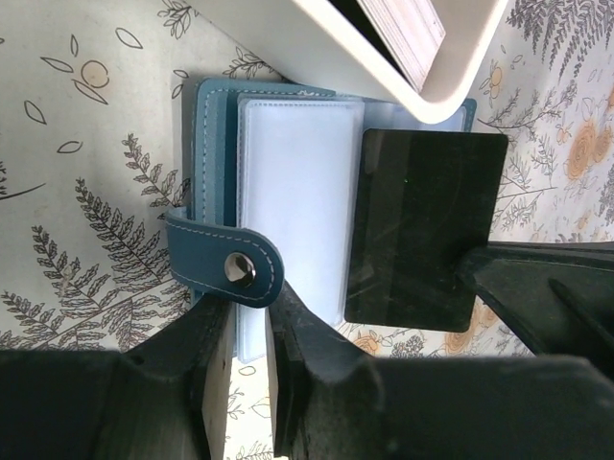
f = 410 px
Determine the physical width of the dark card at pixel <430, 174>. Measure in cm. Just the number.
5.3
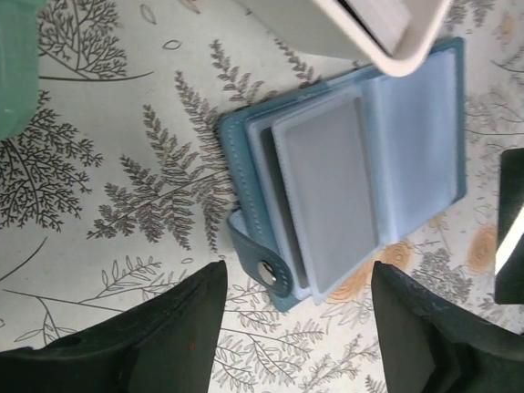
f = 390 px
Determine the physical width of the card holder at pixel <346, 157>. Measure in cm. Just the number.
9.8
